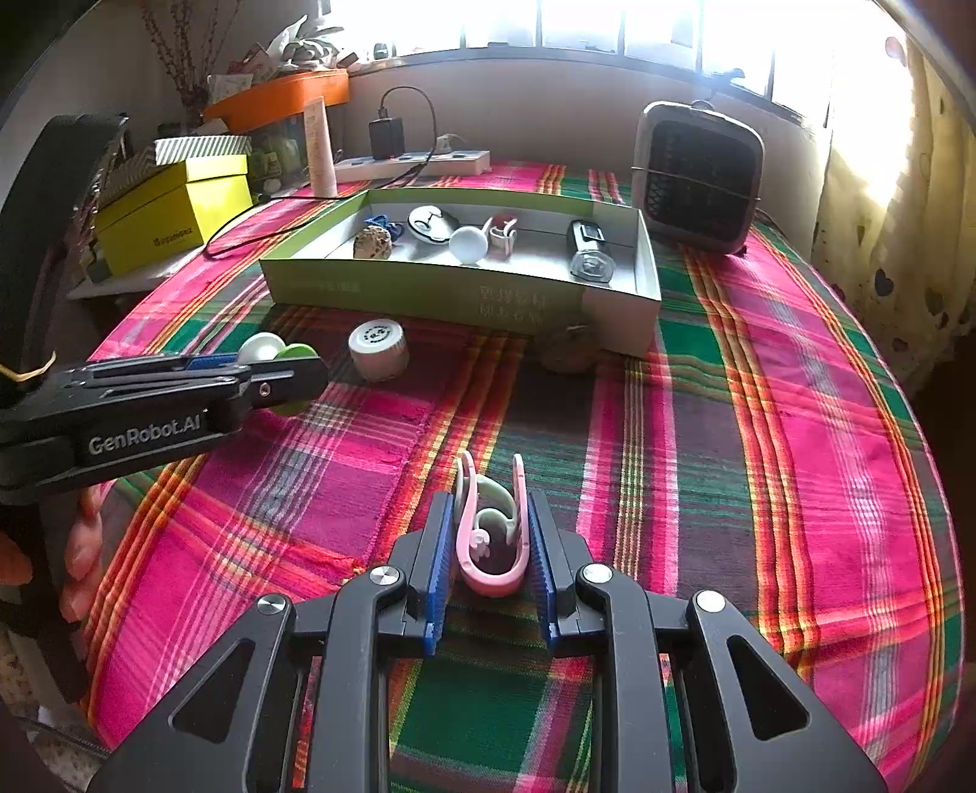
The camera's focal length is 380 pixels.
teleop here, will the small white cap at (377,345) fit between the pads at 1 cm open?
no
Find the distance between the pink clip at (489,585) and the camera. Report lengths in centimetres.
9.5 cm
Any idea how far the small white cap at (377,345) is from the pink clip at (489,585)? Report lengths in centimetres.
11.4 cm
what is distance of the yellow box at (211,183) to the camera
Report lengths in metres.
0.348 m
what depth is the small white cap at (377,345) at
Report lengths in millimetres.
163 mm
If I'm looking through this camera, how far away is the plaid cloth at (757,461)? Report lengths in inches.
5.4 in
